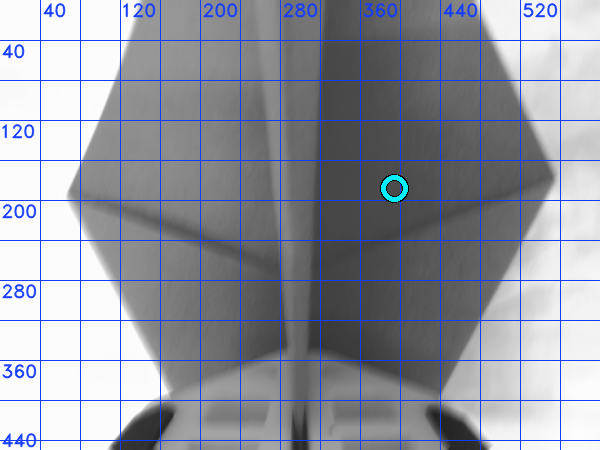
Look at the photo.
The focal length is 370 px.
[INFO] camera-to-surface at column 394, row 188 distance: 3.0 inches
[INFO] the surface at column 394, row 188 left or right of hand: right
